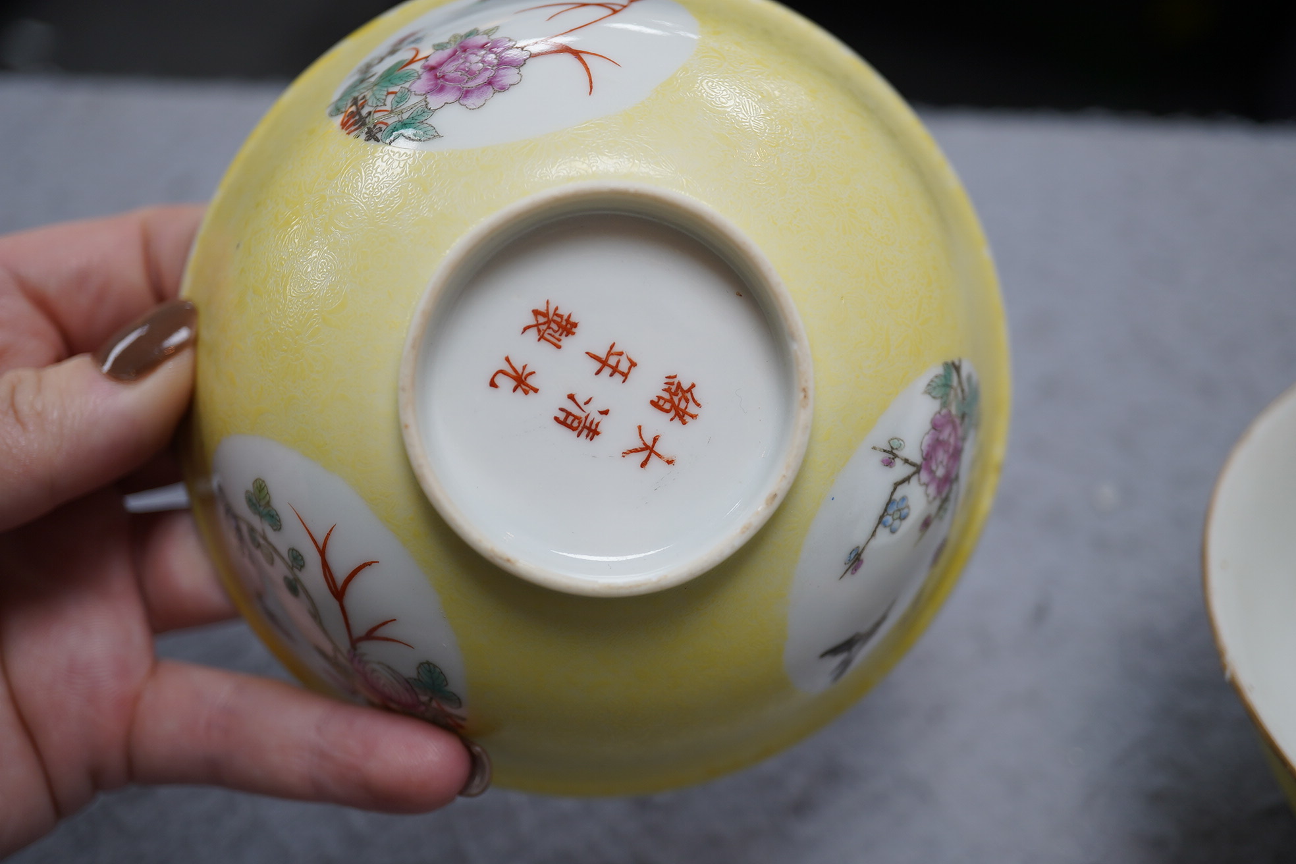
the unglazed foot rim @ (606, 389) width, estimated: 6 centimeters.
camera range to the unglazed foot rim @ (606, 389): 19 centimeters.
